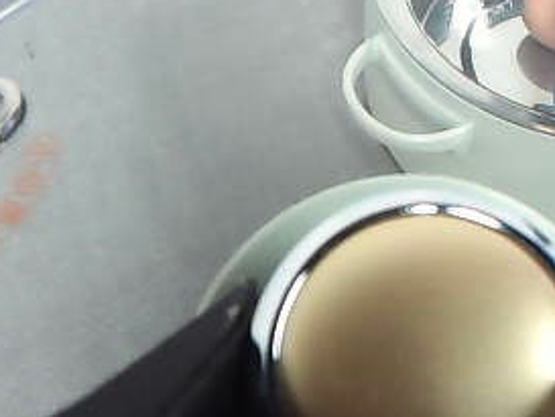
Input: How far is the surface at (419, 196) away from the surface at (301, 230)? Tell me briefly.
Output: About 0.7 inches apart.
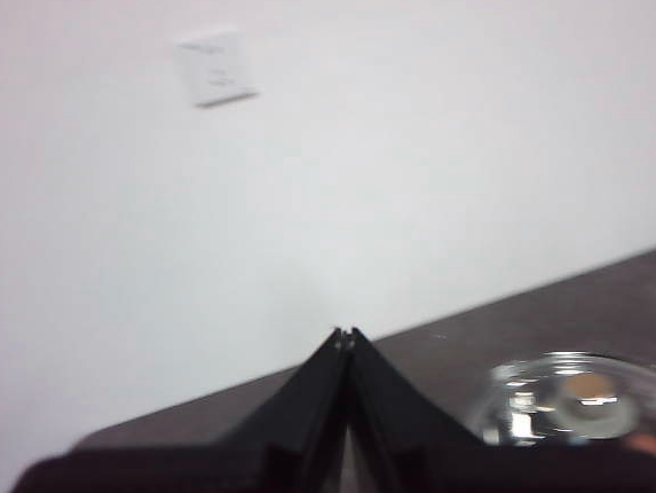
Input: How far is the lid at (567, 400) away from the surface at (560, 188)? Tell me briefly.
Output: About 22.2 inches apart.
